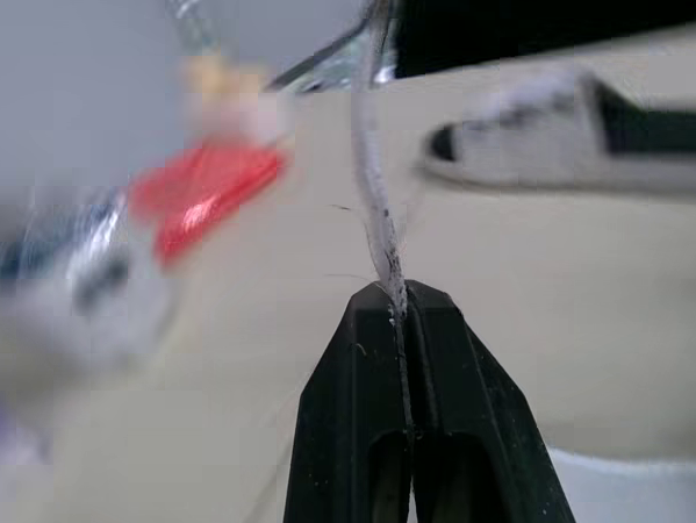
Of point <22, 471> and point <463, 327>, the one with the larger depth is point <22, 471>.
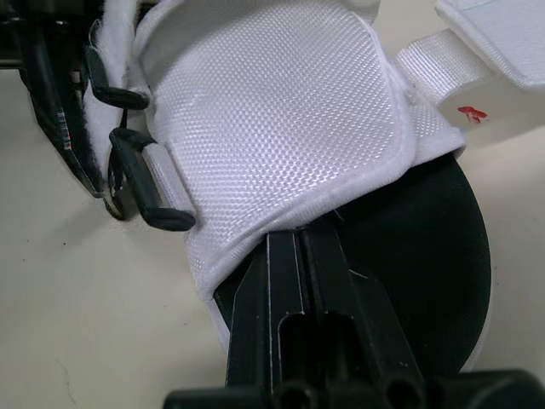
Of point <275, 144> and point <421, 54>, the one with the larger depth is point <421, 54>.
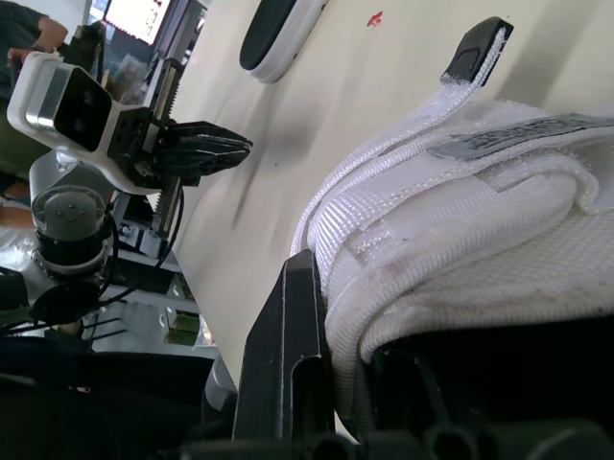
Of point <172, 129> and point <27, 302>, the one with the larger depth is point <27, 302>.
